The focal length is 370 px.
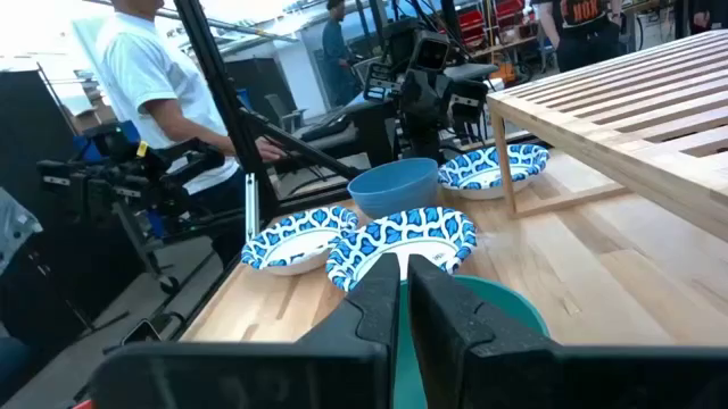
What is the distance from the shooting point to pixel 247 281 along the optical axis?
22.20 inches

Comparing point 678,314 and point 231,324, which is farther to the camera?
point 231,324

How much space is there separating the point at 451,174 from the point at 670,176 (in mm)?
507

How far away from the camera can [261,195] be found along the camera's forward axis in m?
0.82

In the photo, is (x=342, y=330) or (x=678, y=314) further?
(x=678, y=314)

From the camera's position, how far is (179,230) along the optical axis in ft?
2.93

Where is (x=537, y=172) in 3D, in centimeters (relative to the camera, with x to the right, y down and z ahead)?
(24.8, -5.3, 54.8)

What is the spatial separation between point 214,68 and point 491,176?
21.98 inches

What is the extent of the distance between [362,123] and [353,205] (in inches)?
18.96

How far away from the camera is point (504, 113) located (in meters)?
0.39

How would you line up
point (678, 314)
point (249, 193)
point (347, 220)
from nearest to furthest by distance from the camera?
point (678, 314), point (347, 220), point (249, 193)

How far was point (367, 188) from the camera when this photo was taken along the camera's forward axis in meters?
0.65

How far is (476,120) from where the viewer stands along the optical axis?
1.891ft

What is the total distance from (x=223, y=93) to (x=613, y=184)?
0.69 metres

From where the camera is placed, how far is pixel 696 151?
6.69 inches

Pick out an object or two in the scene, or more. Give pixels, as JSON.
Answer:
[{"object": "white shirt", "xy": [149, 80]}]

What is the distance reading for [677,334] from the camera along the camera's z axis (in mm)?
277

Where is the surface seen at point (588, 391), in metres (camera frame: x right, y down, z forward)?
(0.021, 0.018, 0.035)
